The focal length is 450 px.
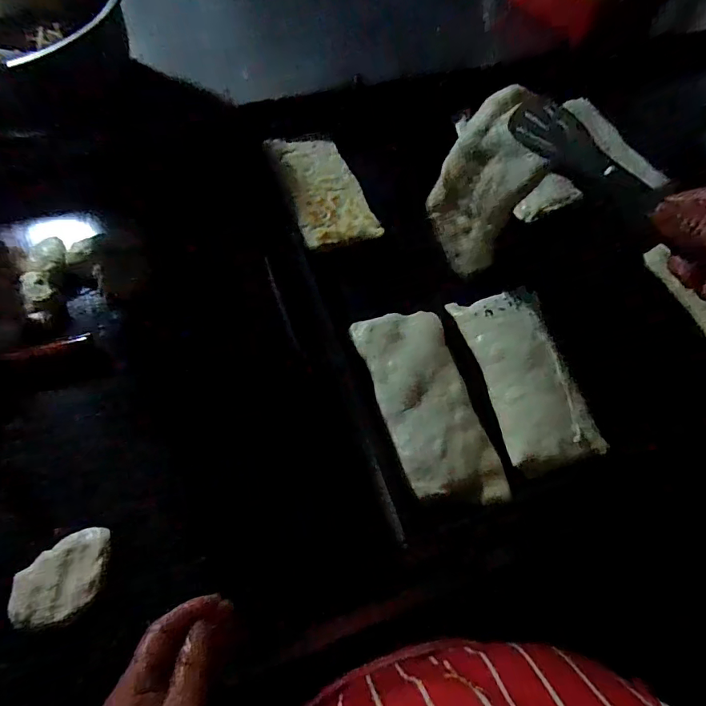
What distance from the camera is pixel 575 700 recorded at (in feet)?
0.802

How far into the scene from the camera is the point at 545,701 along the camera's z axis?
24.4cm

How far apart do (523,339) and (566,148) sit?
17.2 centimetres

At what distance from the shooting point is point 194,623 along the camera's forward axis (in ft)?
1.050

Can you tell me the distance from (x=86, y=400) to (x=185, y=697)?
50.8 cm

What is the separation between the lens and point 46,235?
66.0cm

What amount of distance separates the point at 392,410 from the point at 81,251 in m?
0.527

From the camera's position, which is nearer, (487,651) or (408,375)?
(487,651)

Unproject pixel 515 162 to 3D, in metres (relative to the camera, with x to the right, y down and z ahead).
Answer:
(0.128, -0.149, 0.357)

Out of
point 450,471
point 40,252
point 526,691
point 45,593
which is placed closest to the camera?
point 526,691

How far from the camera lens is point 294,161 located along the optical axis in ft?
1.776

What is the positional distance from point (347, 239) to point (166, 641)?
389 millimetres

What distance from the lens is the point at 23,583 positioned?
0.479 meters

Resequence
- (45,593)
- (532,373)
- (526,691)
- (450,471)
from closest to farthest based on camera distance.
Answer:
1. (526,691)
2. (450,471)
3. (532,373)
4. (45,593)

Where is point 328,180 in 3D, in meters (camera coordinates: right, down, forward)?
(-0.029, -0.206, 0.541)

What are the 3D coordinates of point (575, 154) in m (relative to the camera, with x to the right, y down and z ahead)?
(0.167, -0.149, 0.341)

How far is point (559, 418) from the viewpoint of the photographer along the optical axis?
41.2 centimetres

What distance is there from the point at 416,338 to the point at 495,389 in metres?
0.090

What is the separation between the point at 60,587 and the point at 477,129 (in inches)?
24.33

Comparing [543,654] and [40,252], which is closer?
[543,654]

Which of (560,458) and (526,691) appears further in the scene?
(560,458)

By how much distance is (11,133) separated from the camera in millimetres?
587

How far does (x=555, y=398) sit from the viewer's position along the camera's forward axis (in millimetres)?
418
